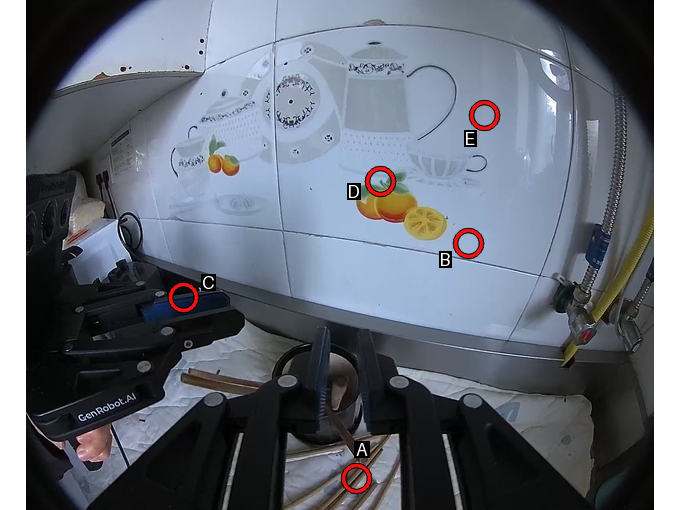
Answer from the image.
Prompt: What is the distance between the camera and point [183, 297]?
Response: About 5.1 inches from the camera.

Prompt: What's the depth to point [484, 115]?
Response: 6.4 inches or so.

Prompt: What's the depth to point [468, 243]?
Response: It's 9.2 inches away.

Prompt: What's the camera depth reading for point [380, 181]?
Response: Looks like 9.3 inches.

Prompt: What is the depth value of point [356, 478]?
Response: About 8.7 inches.

